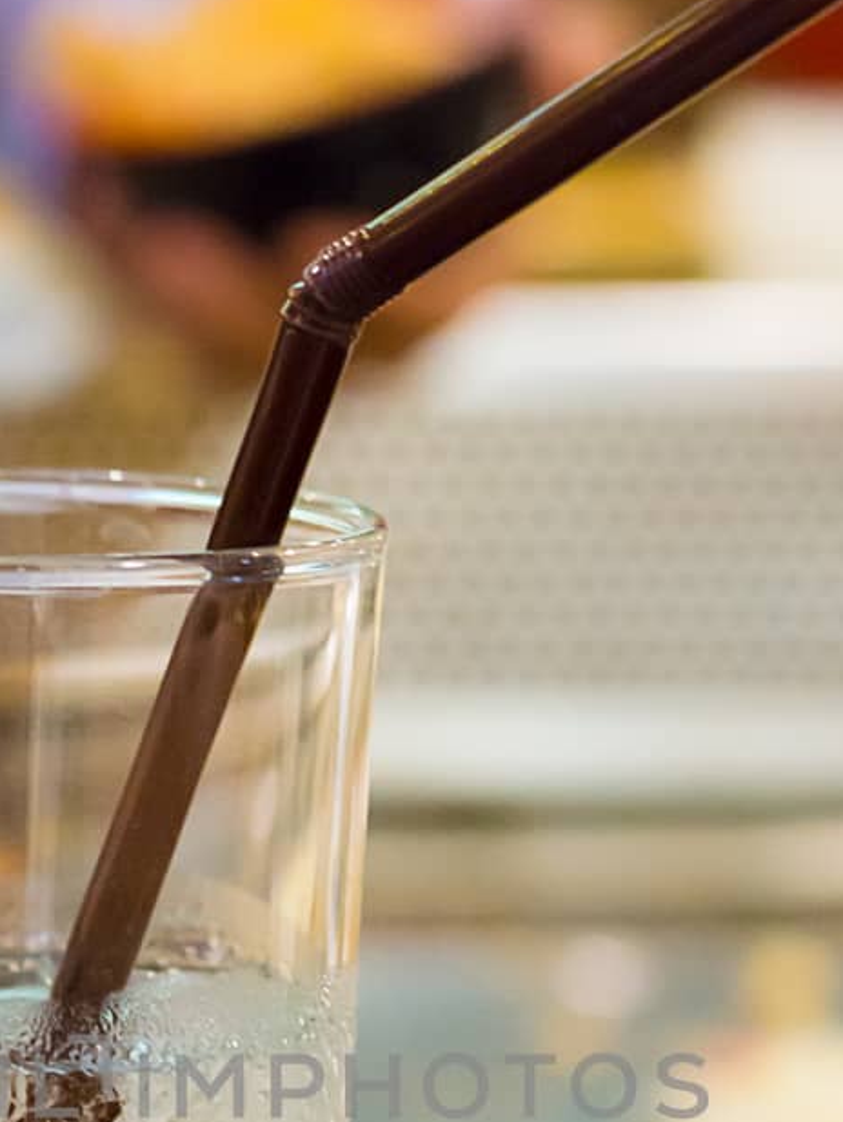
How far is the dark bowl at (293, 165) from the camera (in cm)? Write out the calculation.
Edge pixels: (137, 207), (524, 98)
Actual span ≈ 7.3 cm
Span in the image = √((524 − 137)² + (207 − 98)²) = 402 px
Focal length ≈ 7720 px
Depth = focal length × actual span ÷ span in the image = 7720 × 7.3 ÷ 402 = 140.2 cm
